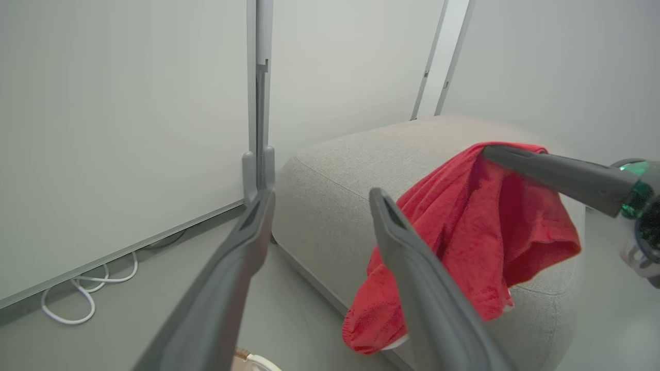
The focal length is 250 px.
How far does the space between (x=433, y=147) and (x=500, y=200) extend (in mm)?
452

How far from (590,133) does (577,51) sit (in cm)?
33.6

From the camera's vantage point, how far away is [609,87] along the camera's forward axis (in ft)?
3.034

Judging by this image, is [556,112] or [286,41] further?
[556,112]

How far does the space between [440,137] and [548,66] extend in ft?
2.691

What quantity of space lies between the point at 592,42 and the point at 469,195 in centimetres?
129.7

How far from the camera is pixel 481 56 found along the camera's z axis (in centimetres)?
120.6

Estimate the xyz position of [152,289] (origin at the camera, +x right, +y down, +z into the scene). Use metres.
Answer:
(-0.435, 0.273, 0.600)

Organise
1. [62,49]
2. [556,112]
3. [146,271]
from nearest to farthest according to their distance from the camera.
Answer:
[62,49] < [146,271] < [556,112]

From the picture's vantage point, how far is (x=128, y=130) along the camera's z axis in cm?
51.2

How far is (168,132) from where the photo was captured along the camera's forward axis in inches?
22.63

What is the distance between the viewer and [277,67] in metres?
0.730

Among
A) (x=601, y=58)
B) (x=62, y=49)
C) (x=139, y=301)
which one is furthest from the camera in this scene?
(x=601, y=58)

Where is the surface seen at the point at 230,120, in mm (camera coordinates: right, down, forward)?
(-274, -158, 686)

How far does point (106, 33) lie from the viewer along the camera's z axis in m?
0.426

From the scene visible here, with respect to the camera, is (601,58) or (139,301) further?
(601,58)

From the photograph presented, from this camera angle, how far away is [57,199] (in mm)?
462

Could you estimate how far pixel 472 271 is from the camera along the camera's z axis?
18.1 centimetres

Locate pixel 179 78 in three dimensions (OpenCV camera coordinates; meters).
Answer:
(-0.336, -0.222, 0.549)

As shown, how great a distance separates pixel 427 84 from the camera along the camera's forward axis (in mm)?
1417

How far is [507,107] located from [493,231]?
1308mm

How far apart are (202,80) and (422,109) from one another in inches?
48.69

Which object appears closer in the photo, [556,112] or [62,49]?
[62,49]
